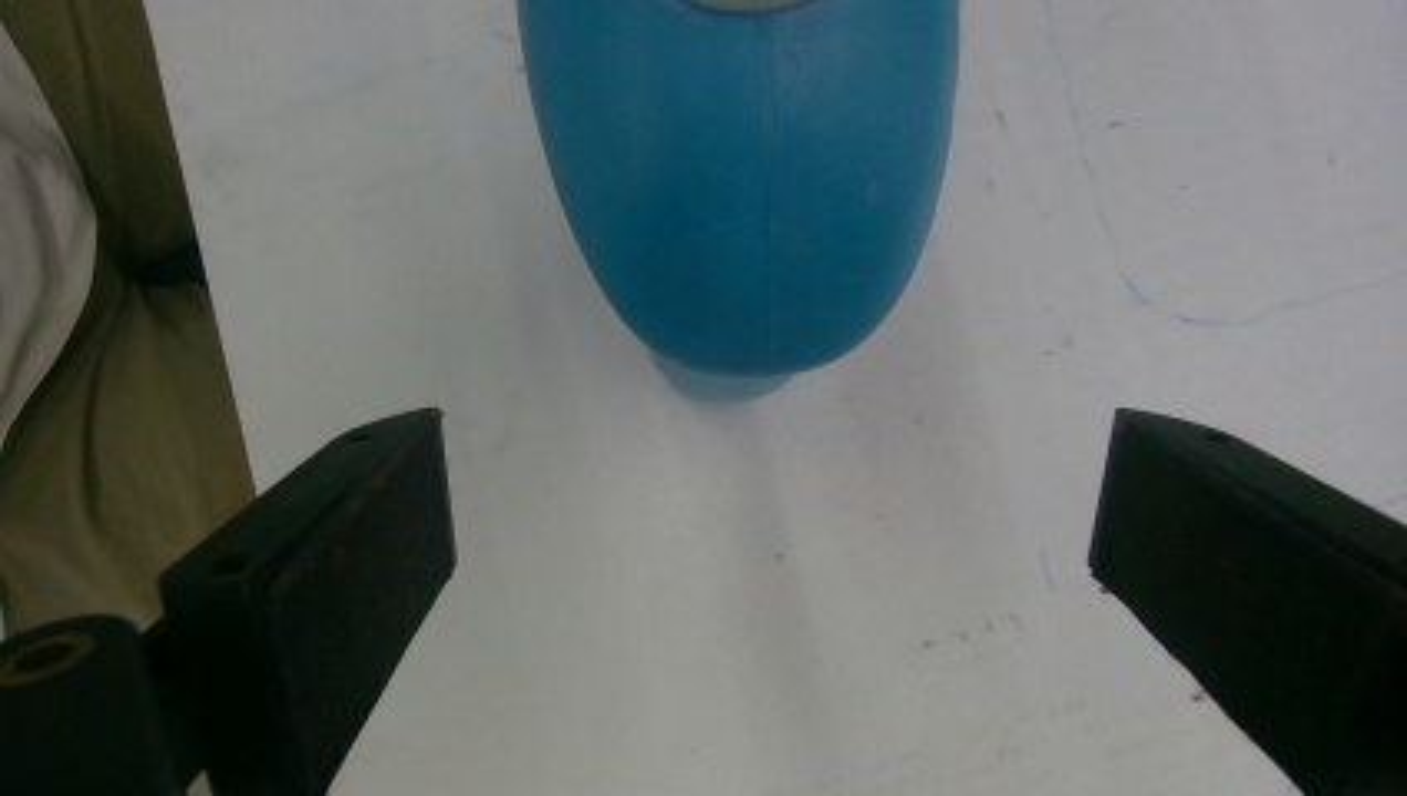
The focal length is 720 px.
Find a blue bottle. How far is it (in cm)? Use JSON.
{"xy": [744, 117], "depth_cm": 7.4}
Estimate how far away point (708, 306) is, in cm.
8.7
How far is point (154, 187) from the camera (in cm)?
39.5
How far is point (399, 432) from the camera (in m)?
0.086
